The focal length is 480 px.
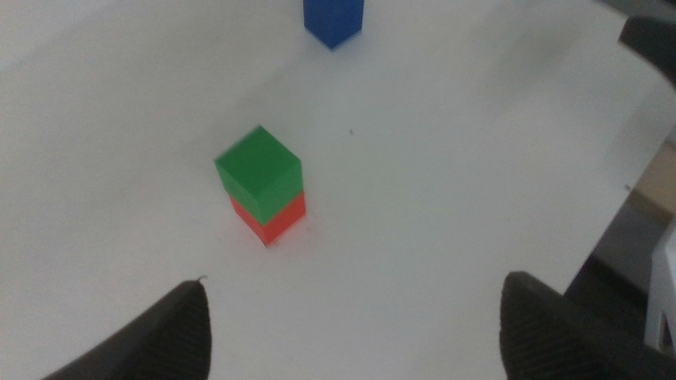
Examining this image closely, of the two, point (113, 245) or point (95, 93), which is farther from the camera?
point (95, 93)

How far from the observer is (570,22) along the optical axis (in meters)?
0.589

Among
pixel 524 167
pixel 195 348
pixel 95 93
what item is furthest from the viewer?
pixel 95 93

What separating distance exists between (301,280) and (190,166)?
170 mm

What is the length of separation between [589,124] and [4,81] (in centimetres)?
65.4

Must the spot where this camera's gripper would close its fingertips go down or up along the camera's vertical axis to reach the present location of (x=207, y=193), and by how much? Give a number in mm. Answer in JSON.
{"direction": "up", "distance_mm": 27}

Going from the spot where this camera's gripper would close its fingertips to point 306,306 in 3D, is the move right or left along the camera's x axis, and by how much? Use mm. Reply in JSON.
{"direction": "left", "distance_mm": 36}

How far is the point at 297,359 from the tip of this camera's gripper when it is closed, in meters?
0.313

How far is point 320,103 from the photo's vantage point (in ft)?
1.742

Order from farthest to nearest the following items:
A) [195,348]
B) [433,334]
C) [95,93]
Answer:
[95,93] → [433,334] → [195,348]

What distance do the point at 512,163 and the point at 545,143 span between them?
0.150 feet

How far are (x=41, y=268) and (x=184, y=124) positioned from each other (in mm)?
195

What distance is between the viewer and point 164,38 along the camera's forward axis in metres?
0.574

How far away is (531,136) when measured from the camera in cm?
51.3

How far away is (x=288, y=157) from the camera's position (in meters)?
0.391

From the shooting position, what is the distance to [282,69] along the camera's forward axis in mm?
554

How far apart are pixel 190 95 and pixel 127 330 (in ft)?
1.585

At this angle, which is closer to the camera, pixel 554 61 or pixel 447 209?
pixel 447 209

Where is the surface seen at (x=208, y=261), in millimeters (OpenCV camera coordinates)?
(-125, 64, 446)

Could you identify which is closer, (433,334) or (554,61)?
(433,334)

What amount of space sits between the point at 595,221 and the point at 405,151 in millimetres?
197

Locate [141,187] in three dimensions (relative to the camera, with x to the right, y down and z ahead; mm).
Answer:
(-203, -5, 482)

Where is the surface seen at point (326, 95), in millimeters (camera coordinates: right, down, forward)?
(-18, -109, 536)

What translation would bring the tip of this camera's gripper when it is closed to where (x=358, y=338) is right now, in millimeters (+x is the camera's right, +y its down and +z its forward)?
(10, 98, 297)

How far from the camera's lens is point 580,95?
1.768 ft

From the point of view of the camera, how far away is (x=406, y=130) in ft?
1.693

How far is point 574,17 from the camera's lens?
1.944ft
